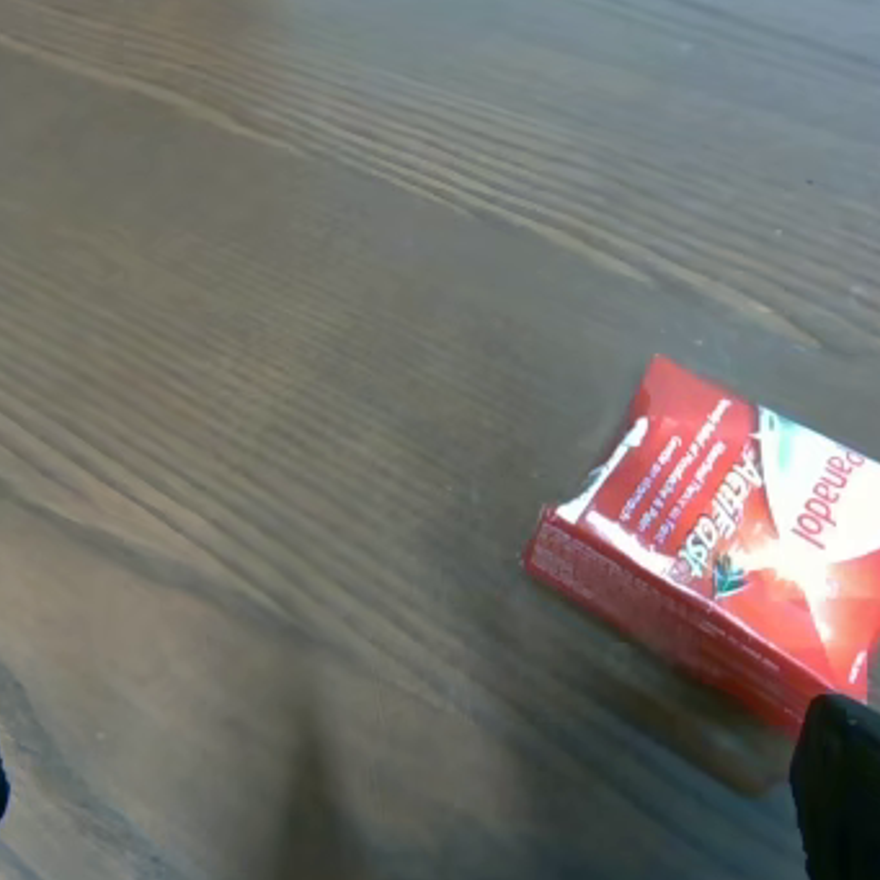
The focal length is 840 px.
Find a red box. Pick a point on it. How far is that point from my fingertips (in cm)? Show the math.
Where the fingertips would meet: pixel (368, 743), depth ≈ 9.5 cm
Red box: pixel (741, 535), depth ≈ 20.3 cm
Forward = object depth - fingertip depth = 20.3 - 9.5 = 10.8 cm
Right of the fingertips ≈ 9.0 cm
Down from the fingertips ≈ -1.2 cm
Total distance = sqrt(forward^2 + right^2 + down^2) = sqrt(10.8^2 + 9.0^2 + (-1.2)^2) = 14.1 cm
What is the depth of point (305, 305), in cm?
30.2
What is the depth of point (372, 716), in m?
0.211
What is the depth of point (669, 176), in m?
0.349
